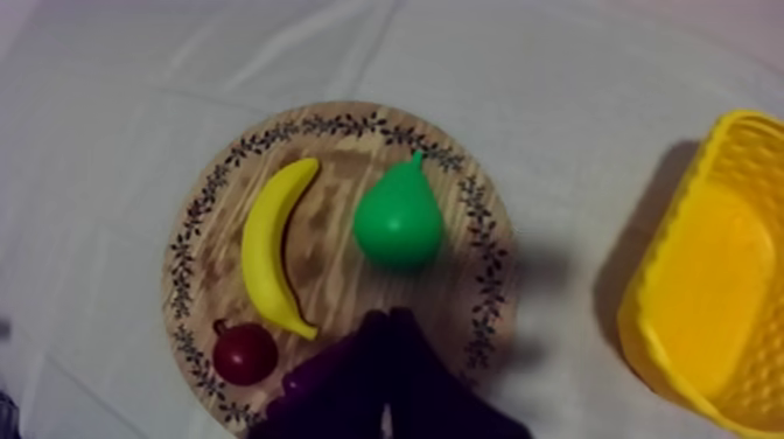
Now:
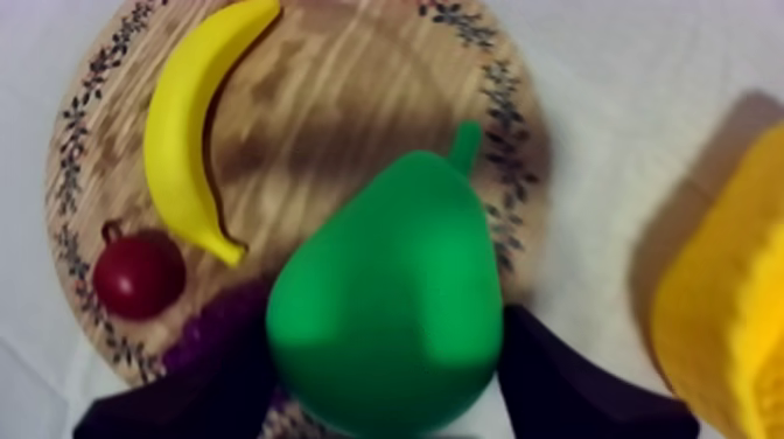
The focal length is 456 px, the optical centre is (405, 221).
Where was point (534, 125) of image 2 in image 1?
[499, 215]
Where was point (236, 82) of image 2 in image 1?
[297, 217]
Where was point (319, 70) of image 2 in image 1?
[352, 203]
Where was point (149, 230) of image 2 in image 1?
[247, 324]
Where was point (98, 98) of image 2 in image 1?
[198, 235]
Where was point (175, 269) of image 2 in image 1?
[270, 348]
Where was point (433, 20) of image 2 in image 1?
[421, 157]
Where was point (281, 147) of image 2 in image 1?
[334, 259]
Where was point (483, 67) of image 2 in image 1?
[459, 183]
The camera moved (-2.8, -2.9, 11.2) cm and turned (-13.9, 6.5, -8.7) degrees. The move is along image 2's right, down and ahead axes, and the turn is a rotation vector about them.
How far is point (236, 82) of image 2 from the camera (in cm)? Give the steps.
In image 1: (297, 217)
Lens distortion: too large to triangulate
Estimated depth ≈ 23.5 cm
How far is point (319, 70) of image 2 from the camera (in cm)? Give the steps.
In image 1: (352, 203)
Lens distortion: too large to triangulate
Estimated depth ≈ 23.6 cm
